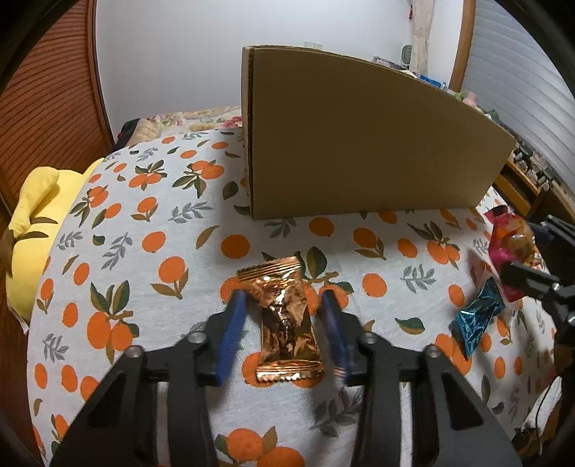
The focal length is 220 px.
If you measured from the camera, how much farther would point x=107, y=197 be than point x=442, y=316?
5.2 centimeters.
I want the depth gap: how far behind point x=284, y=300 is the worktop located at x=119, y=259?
2.1 centimeters.
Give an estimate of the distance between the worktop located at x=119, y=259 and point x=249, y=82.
15.0 centimeters.
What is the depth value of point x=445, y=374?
5.0 centimeters.
